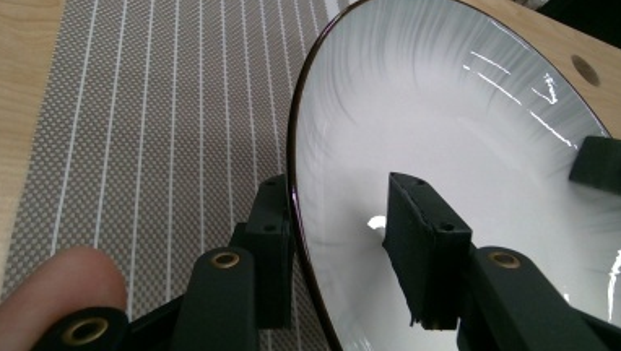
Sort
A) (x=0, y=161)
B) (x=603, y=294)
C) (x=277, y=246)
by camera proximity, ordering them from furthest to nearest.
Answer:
(x=603, y=294)
(x=0, y=161)
(x=277, y=246)

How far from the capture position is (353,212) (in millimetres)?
111

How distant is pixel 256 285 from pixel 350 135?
0.075m

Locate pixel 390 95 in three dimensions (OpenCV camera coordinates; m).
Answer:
(0.034, -0.034, 0.149)

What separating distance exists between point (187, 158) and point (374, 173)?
3.33 inches

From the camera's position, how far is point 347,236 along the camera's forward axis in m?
0.100

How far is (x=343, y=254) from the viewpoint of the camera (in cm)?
9.6

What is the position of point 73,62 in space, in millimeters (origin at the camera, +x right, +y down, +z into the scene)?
(-107, -51, 159)

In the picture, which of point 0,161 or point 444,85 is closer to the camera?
point 0,161

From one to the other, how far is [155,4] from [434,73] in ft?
0.501

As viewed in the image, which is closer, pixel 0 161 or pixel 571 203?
pixel 0 161

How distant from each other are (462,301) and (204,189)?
0.389 feet

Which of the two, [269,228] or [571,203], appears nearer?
[269,228]

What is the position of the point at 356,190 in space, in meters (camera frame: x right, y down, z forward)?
(0.016, 0.005, 0.120)

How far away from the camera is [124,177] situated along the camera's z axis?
0.479ft

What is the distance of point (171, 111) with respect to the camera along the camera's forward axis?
169mm

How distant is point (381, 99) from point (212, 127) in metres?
0.083

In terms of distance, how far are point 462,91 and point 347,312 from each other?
0.128 meters

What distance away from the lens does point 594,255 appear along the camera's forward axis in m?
0.165

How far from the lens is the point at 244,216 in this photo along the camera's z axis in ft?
0.525

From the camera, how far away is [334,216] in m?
0.101

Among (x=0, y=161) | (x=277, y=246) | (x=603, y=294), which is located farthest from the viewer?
(x=603, y=294)

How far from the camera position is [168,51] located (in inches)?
7.23
